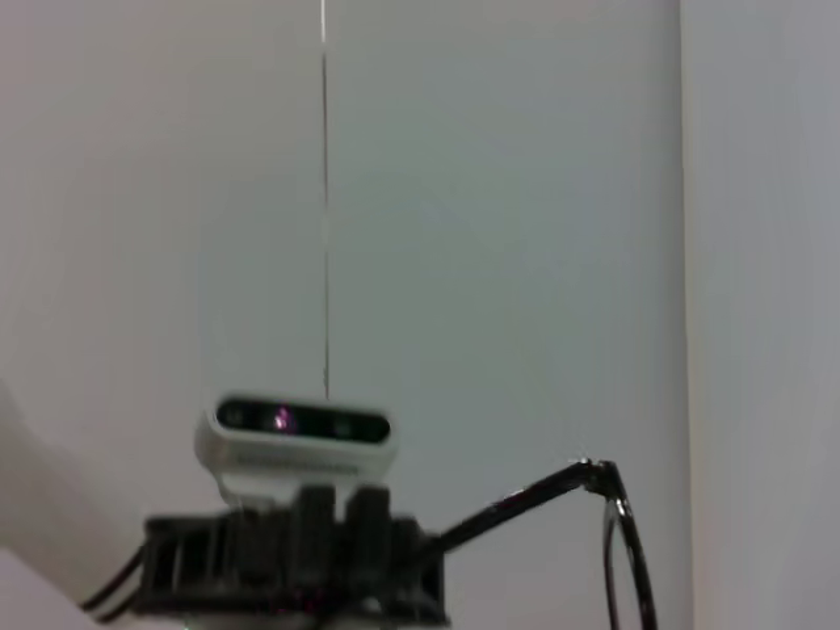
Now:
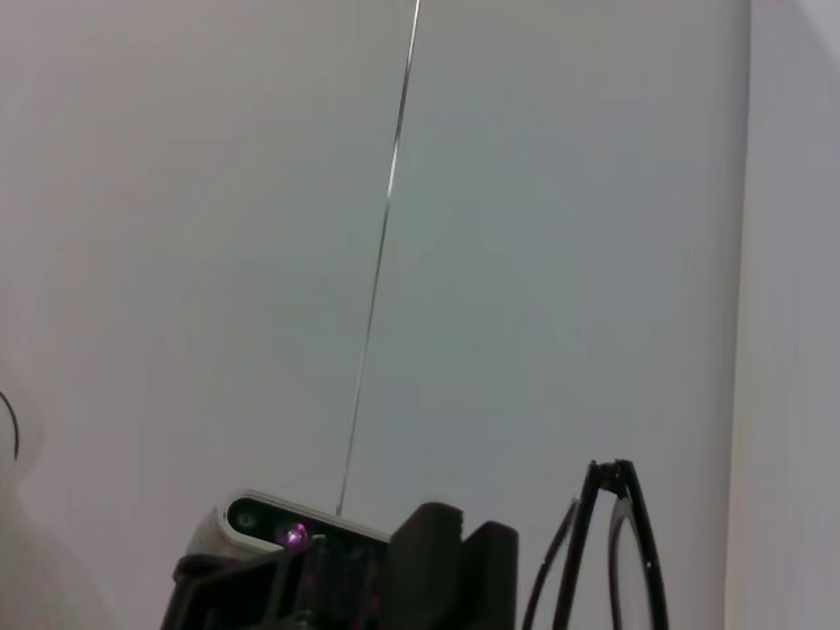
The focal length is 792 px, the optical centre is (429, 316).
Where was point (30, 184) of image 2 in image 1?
out of view
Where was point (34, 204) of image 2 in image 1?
out of view
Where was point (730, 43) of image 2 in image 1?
out of view
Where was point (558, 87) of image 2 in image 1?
out of view
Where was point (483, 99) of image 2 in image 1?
out of view
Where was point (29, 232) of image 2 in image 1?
out of view
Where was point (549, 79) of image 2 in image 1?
out of view
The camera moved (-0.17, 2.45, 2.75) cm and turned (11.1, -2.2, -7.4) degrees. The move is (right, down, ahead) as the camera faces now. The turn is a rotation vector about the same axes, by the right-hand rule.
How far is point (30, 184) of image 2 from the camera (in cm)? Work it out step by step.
Match in image 1: out of view, so can't triangulate
Depth by eye ≈ 53.6 cm
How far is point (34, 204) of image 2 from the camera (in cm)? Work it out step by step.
Match in image 1: out of view, so can't triangulate
Depth by eye ≈ 53.4 cm
